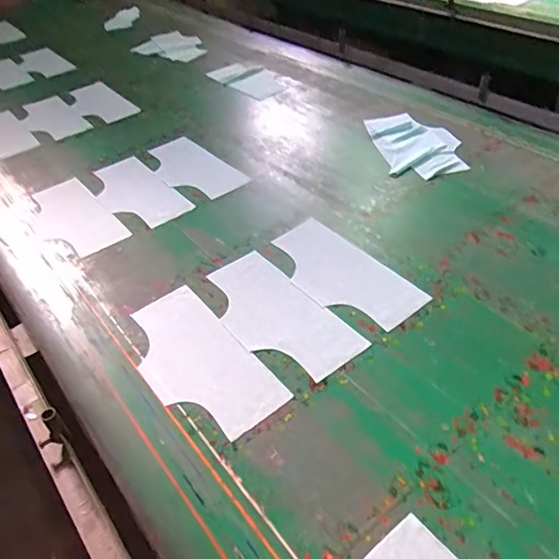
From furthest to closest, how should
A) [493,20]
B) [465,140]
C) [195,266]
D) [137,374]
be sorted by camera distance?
[493,20]
[465,140]
[195,266]
[137,374]

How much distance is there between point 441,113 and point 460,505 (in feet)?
3.516

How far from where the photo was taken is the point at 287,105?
1.506 m

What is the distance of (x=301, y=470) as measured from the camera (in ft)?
2.090

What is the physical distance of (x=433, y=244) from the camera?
37.80 inches

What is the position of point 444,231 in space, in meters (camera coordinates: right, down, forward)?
(0.320, -0.092, 0.981)

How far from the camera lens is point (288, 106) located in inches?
59.17

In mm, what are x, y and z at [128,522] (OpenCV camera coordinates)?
(-188, 303, 631)

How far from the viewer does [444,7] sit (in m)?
2.099

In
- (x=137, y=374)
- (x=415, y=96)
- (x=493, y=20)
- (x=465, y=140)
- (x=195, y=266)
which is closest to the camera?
(x=137, y=374)

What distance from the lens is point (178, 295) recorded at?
882 mm

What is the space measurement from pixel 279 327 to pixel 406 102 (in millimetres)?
945

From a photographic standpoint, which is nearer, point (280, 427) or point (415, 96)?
point (280, 427)

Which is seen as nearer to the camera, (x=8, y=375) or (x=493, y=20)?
(x=8, y=375)

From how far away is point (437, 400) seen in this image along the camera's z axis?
2.298 feet

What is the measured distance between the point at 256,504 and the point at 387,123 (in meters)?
1.050

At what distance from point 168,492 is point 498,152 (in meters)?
1.009

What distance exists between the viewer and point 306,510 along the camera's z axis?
1.967 ft

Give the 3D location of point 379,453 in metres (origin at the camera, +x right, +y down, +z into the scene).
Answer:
(0.128, 0.222, 0.647)

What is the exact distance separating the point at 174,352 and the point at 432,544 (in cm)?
43.7

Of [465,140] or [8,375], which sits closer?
[8,375]

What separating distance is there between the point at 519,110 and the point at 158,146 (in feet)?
3.082

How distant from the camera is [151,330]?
2.702 feet
